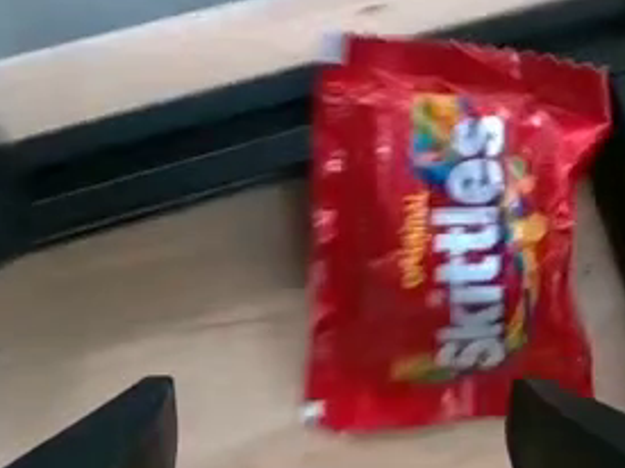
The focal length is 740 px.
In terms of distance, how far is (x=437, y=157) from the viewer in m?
0.15

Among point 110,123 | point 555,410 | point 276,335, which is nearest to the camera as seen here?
point 555,410

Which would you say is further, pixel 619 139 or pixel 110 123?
pixel 619 139

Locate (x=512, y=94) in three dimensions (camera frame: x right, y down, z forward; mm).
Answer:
(41, -28, 154)

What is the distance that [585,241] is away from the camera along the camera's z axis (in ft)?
0.60

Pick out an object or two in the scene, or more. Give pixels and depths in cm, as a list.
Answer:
- red candy packet (455, 235): 15.2 cm

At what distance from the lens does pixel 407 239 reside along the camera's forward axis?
0.15 meters

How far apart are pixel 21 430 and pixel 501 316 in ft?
0.34

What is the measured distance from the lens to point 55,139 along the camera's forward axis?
14.2 centimetres

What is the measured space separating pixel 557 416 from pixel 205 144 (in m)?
0.09

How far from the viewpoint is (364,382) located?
164 mm

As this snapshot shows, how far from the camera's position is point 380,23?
0.18m

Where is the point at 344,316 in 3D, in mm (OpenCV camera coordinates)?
(7, 18, 158)

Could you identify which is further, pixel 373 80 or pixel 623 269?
pixel 623 269

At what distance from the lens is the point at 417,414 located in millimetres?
166

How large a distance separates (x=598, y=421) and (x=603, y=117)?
0.09 m

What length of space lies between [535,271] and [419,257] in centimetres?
2.4

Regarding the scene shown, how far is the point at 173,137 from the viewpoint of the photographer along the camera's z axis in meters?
0.15
